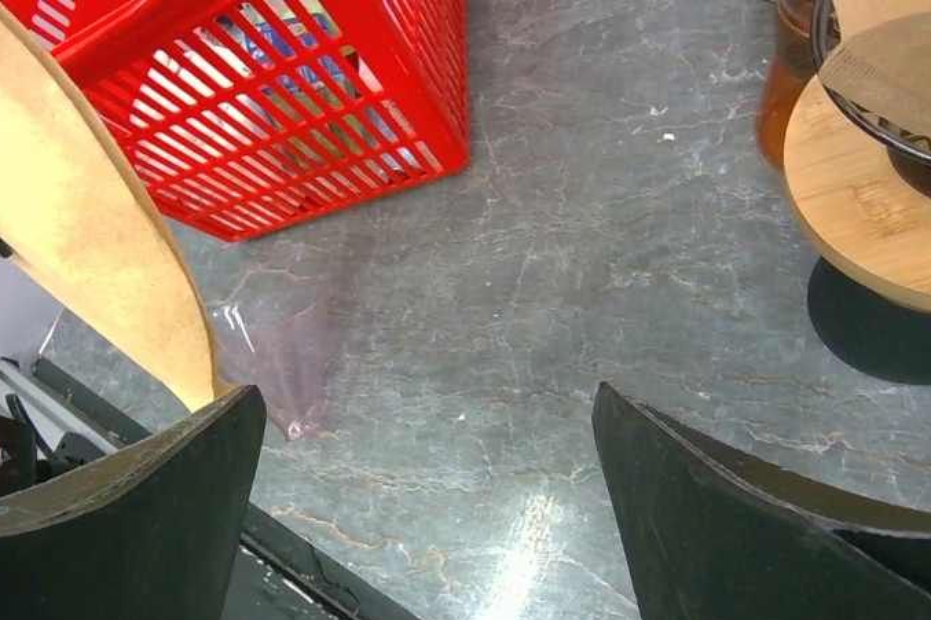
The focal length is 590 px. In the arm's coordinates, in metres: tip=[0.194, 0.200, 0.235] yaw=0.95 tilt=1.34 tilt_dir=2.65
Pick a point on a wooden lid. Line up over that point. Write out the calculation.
Wooden lid: pixel (928, 253)
Going straight down, the gripper lands at: (620, 507)
Offset right in the picture ≈ 0.130 m
Offset up in the picture ≈ 0.050 m
Picture right, in the arm's axes = (cos(yaw), sin(yaw)) = (cos(0.95), sin(0.95)) = (0.582, 0.813)
Picture up, in the arm's axes = (-sin(yaw), cos(yaw)) = (-0.813, 0.582)
Move = offset right × picture right + offset up × picture up = 0.130 × (0.582, 0.813) + 0.050 × (-0.813, 0.582) = (0.035, 0.135) m
Goal = tip + move = (0.194, 0.200) + (0.035, 0.135) = (0.229, 0.335) m
Distance to move = √(0.035² + 0.135²) = 0.139 m
Already lined up (within 0.02 m)? 0.139 ≥ 0.02, so no
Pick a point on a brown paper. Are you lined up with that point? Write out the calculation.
Brown paper: pixel (924, 69)
Going straight down, the gripper lands at: (620, 507)
Offset right in the picture ≈ 0.121 m
Offset up in the picture ≈ 0.062 m
Picture right, in the arm's axes = (cos(yaw), sin(yaw)) = (cos(0.95), sin(0.95)) = (0.582, 0.813)
Picture up, in the arm's axes = (-sin(yaw), cos(yaw)) = (-0.813, 0.582)
Move = offset right × picture right + offset up × picture up = 0.121 × (0.582, 0.813) + 0.062 × (-0.813, 0.582) = (0.020, 0.134) m
Goal = tip + move = (0.194, 0.200) + (0.020, 0.134) = (0.214, 0.334) m
Distance to move = √(0.020² + 0.134²) = 0.135 m
Lined up (within 0.02 m)? 0.135 ≥ 0.02, so no
